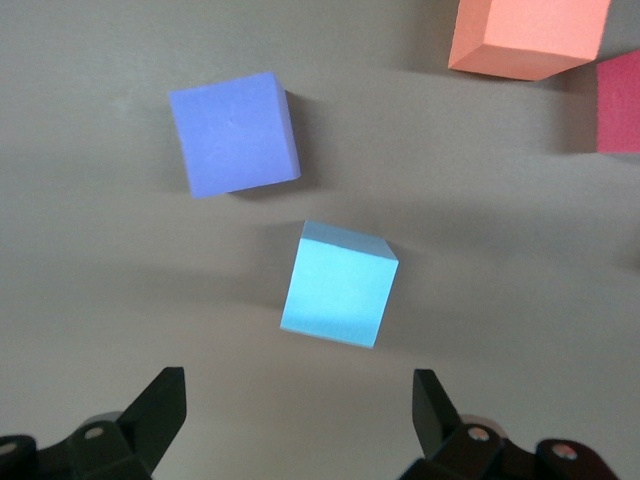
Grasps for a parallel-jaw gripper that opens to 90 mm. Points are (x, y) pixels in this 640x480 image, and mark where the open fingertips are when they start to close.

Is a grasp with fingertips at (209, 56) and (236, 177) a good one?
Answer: No

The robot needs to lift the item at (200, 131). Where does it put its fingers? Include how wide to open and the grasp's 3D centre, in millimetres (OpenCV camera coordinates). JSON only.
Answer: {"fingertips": [[223, 76], [263, 198]], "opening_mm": 77, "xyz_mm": [-49, -65, 242]}

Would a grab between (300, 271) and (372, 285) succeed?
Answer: No

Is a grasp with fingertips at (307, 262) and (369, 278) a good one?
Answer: No

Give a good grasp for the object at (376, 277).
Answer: [[277, 265], [394, 291]]

